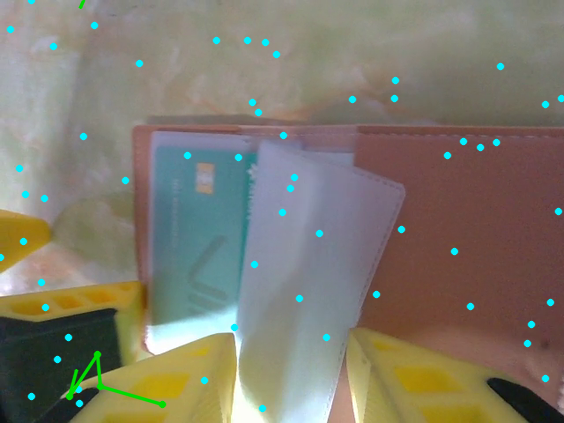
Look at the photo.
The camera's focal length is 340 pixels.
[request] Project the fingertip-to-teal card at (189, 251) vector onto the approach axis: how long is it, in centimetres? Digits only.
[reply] 4.7
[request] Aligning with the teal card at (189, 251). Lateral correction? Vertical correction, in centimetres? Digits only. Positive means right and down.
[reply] [-3.9, -0.1]
